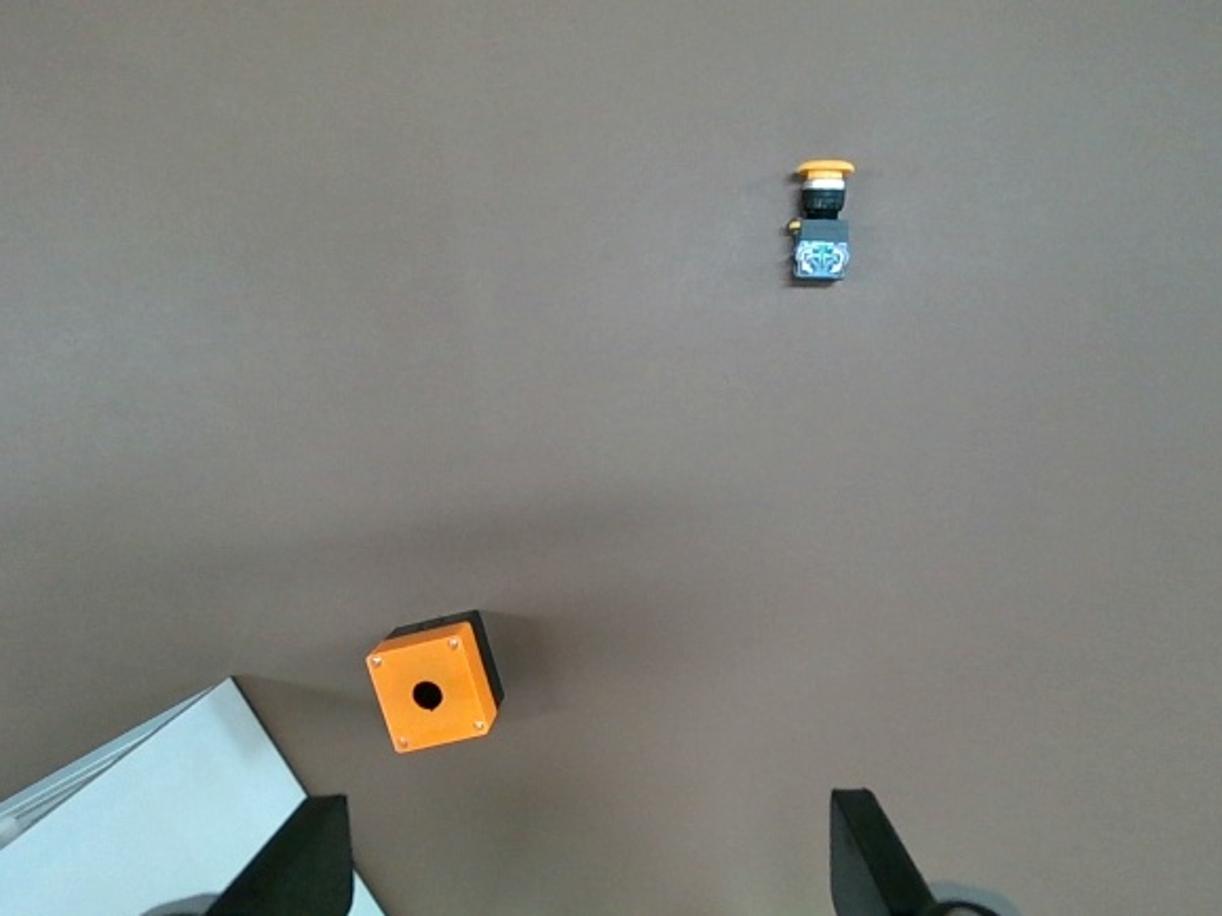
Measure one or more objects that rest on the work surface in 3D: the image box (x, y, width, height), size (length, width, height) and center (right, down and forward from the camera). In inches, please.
1. orange box: [367, 612, 135, 141], [3.3, 3.2, 2.5], [-4.9, 6.3, 24.0] in

